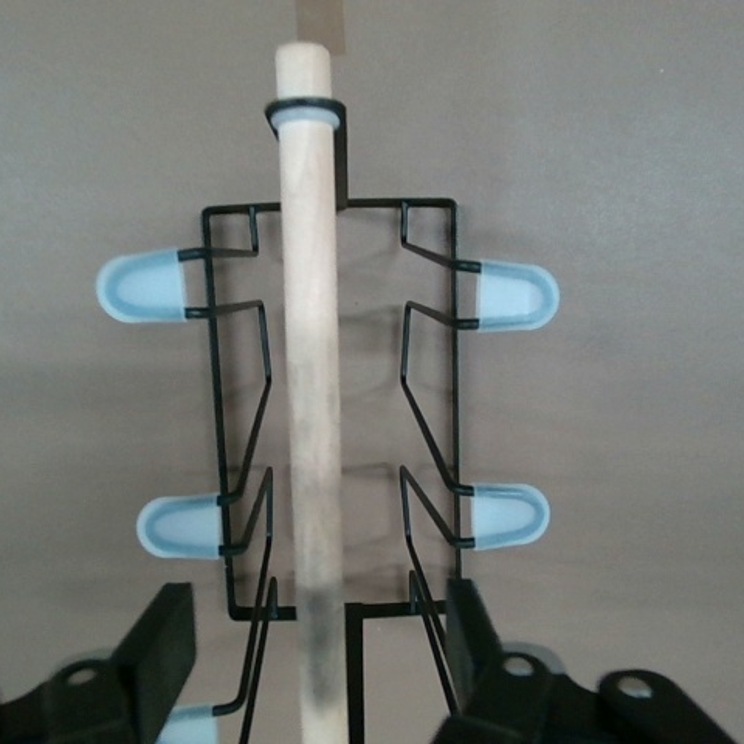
**Say whether the wooden rod handle @ [309, 403] is less than 4 centimeters from the pincer tips. Format: JSON**
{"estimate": false}

